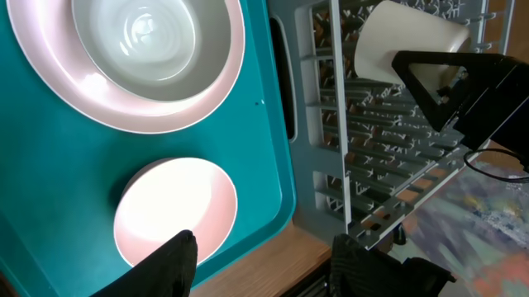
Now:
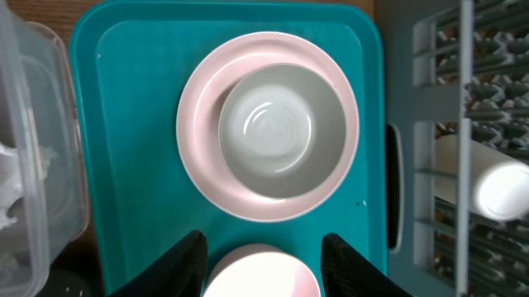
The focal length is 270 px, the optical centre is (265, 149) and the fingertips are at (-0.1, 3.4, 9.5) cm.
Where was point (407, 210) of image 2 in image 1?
[299, 99]
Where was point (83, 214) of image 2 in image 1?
out of view
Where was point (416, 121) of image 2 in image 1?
[295, 8]
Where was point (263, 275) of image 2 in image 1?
[177, 184]
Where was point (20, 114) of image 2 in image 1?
out of view
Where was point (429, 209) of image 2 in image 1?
[316, 93]
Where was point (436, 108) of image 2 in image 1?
out of view
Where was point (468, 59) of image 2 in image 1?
out of view
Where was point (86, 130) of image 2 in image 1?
out of view
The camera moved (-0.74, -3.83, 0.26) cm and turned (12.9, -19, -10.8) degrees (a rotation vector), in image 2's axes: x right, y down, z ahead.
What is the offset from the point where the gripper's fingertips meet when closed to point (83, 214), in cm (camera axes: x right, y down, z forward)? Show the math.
Same point in image 1: out of view, so can't triangulate
Depth by eye ~ 24.3 cm
Right of the camera ~ -16.6 cm
Down from the camera ~ 5.9 cm
Offset = (right, down, depth) - fingertips = (-16.6, 5.9, 24.3) - (-0.1, 3.4, 9.5) = (-16.5, 2.5, 14.8) cm
Would closing now pinch that exact spot? no
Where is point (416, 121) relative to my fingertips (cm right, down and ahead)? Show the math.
Same point in image 1: (295, 8)
Lens distortion: small
With the camera's turn undone = (295, 8) rotated by (-12.9, 19, 10.8) degrees = (407, 84)
Disparity in y = 84 - 121 = -37 px
Pixels from centre = 84 - 149 = -65 px
Depth = (focal length * move down - pixels from centre * move ahead) / disparity = (270 * (-3.83) - (-65) * 0.26) / (-37) = (-1034.1 - (-16.9)) / (-37) = -1017.2 / (-37) = 27.5 cm
Right of the camera = (x - centre x) * depth / focal length = (416 - 265) * 27.5 / 270 = 15.4 cm
Down from the camera = (y - centre y) * depth / focal length = (121 - 149) * 27.5 / 270 = -2.9 cm
Offset = (right, down, depth) - fingertips = (15.4, -2.9, 27.5) - (-0.1, 3.4, 9.5) = (15.5, -6.3, 18.0) cm
Would closing now pinch that exact spot? no
